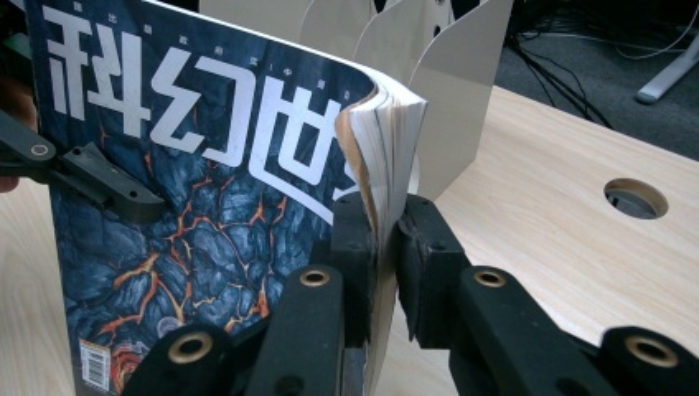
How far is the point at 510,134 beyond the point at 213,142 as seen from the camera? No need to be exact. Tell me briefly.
The front-to-back separation from the point at 213,142 back to the point at 510,134 is 263 mm.
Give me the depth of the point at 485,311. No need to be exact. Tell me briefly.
Measured from the camera, the point at 485,311 is 61 mm away.
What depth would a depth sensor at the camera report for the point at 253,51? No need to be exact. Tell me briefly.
The point at 253,51 is at a depth of 109 mm.
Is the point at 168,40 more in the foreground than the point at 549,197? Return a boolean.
True
